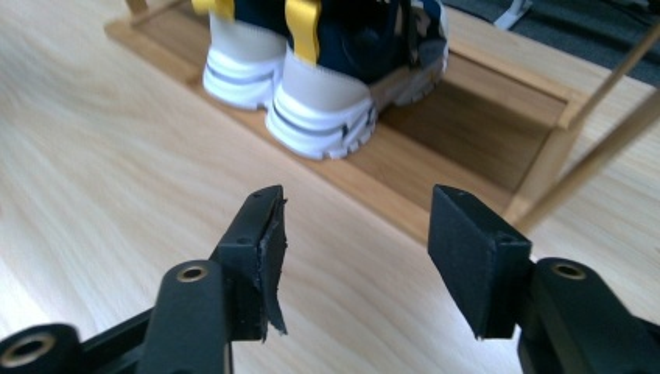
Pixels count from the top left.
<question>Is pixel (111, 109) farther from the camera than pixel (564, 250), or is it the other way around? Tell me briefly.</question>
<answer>Out of pixel (111, 109) and pixel (564, 250), the one further from the camera is pixel (111, 109).</answer>
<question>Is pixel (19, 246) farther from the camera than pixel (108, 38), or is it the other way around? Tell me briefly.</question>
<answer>Out of pixel (19, 246) and pixel (108, 38), the one further from the camera is pixel (108, 38).</answer>
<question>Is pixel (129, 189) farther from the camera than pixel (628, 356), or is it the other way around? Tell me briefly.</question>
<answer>Out of pixel (129, 189) and pixel (628, 356), the one further from the camera is pixel (129, 189).</answer>
